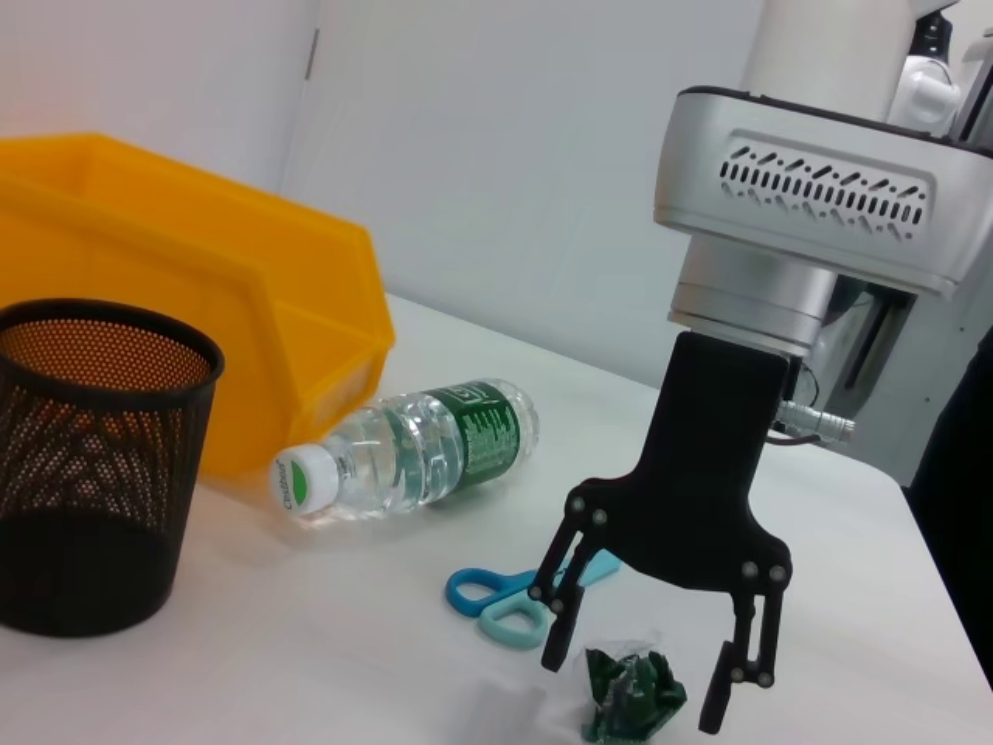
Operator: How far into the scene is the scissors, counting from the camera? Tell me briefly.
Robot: 44.7 centimeters or so.
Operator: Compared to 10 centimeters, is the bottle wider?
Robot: No
